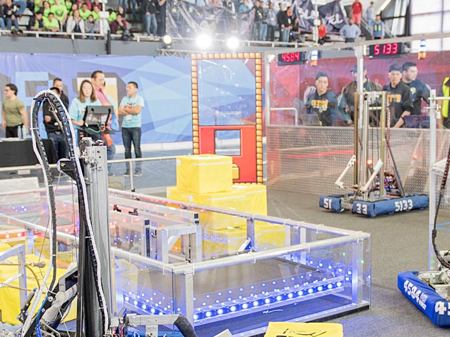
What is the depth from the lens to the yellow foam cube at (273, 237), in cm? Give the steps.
Edge pixels: (255, 234), (287, 234)
Real size across the view ≈ 28.9 cm
Apparent size = 287 − 255 = 32 px
Focal length ≈ 780 px
Distance = focal length × real size ÷ apparent size = 780 × 28.9 ÷ 32 = 704.4 cm
